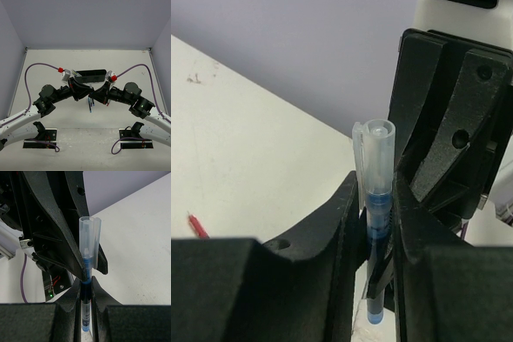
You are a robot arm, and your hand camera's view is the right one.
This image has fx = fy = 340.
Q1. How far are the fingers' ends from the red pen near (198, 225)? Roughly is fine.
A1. 39 centimetres

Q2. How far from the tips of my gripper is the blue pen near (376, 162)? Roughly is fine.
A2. 3 centimetres

